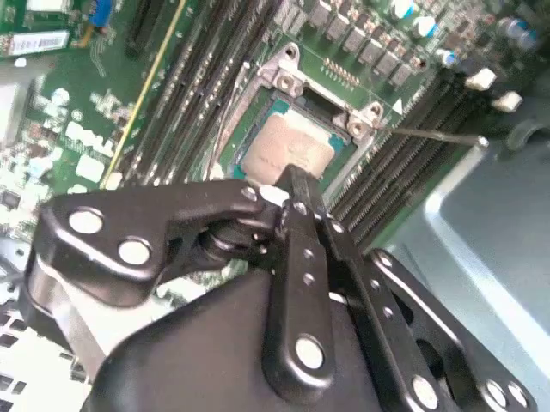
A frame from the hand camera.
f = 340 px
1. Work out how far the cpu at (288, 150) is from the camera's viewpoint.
Maybe 19.3 cm.
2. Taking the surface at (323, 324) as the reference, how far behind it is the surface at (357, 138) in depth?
Looks like 12.3 cm.
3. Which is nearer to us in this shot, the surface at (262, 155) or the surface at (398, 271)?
Pretty sure it's the surface at (398, 271).
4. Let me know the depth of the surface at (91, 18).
Roughly 15.6 cm from the viewpoint.
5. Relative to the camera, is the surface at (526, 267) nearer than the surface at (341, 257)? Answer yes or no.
no
